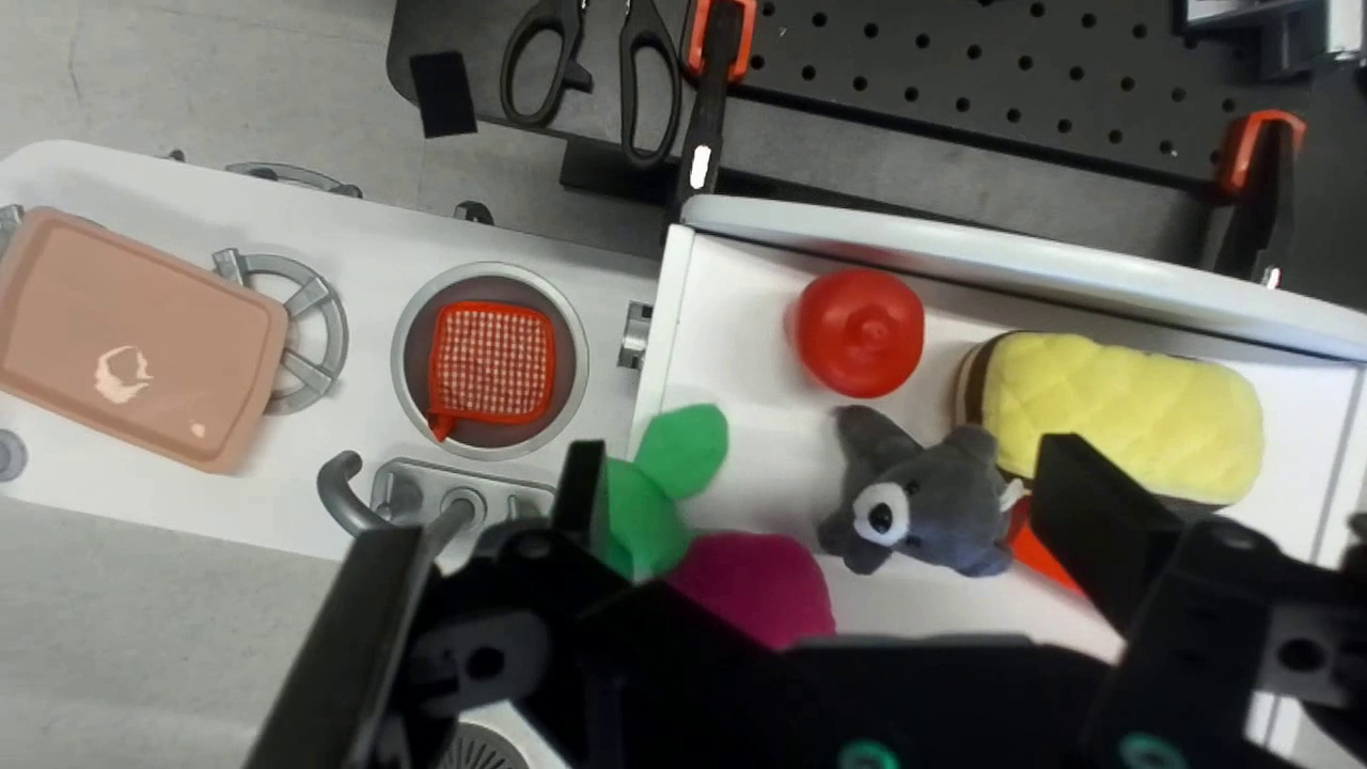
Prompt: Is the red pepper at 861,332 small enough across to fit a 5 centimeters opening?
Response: Yes

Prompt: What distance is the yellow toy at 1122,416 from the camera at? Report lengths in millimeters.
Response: 227 millimeters or so.

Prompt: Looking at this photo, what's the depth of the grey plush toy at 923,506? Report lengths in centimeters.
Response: I'd say 22.8 centimeters.

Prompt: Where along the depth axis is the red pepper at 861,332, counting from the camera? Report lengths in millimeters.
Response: Somewhere near 227 millimeters.

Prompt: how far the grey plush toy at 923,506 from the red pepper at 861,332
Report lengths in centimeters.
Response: 5.4 centimeters or so.

